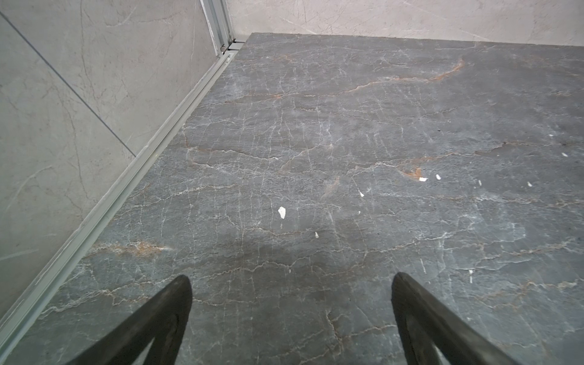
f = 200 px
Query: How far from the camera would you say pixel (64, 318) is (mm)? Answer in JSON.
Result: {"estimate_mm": 140}
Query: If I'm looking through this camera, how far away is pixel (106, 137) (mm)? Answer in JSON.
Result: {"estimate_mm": 249}
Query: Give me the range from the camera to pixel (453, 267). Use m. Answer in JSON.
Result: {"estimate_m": 0.142}
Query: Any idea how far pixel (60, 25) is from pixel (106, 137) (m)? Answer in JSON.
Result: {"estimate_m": 0.106}
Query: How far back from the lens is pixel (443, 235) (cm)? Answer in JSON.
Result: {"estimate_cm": 15.5}
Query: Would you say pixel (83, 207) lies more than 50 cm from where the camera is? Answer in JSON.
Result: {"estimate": false}
